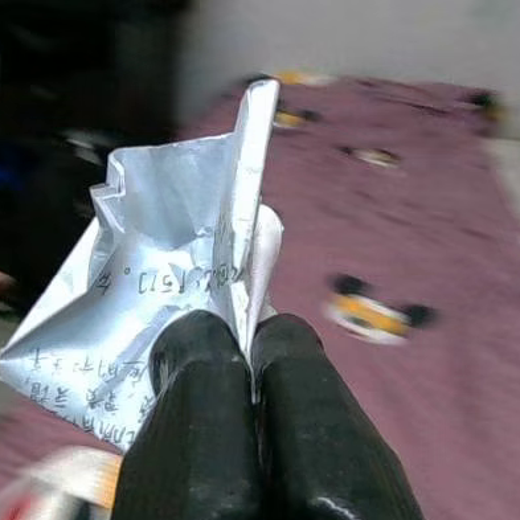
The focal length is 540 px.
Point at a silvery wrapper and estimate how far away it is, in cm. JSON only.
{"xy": [162, 253], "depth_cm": 12.9}
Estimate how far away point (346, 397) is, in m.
0.070
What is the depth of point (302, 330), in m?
0.093
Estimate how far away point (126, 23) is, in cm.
91.4
